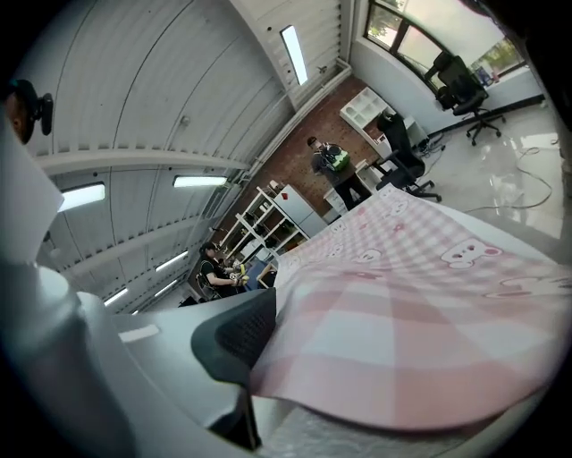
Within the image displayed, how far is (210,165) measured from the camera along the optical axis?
7.162 feet

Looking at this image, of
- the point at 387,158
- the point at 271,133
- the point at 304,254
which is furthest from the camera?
the point at 271,133

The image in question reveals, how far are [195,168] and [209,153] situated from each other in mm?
388

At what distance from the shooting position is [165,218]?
93.21 inches

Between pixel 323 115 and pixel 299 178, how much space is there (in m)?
1.68

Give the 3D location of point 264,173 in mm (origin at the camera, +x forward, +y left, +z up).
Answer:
(3501, 644, 1349)

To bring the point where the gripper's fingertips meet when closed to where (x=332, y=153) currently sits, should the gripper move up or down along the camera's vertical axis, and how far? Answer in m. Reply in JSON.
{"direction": "up", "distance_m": 1.065}

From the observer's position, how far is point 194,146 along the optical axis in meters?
1.73

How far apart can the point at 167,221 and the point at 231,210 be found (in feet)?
6.14

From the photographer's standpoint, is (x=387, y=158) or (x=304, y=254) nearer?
(x=304, y=254)

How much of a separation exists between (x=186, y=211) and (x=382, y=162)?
3847 millimetres

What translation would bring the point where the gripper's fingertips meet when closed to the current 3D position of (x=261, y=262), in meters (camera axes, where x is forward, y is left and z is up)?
(2.242, 0.469, -0.641)

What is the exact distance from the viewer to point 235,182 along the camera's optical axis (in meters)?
3.30

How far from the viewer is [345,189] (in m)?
2.03

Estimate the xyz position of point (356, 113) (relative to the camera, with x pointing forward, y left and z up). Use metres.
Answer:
(2.320, -1.516, 2.463)

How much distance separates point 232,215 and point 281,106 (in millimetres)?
3272

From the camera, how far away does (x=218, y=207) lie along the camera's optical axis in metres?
3.54

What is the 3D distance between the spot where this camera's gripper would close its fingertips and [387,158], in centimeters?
148.6

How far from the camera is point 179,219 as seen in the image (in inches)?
111.28

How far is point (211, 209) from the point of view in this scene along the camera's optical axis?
11.478ft

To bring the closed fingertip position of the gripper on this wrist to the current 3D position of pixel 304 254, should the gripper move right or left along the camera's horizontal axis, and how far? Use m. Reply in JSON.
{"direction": "right", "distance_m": 0.090}

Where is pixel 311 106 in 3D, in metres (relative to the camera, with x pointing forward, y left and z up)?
(2.529, -0.545, 2.734)

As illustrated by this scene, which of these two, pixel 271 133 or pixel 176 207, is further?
pixel 271 133

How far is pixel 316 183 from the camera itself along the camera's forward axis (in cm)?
323.3

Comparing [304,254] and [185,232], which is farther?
[185,232]

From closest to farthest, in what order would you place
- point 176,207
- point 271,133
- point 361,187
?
point 361,187, point 176,207, point 271,133

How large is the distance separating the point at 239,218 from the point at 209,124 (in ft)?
7.27
